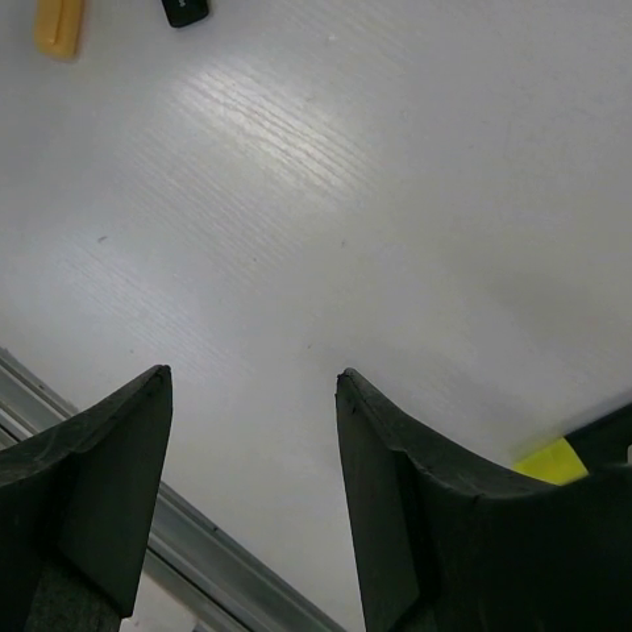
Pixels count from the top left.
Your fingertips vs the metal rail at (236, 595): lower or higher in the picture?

higher

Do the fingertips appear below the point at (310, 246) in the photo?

yes

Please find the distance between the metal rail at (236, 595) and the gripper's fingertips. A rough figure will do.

about 267 millimetres

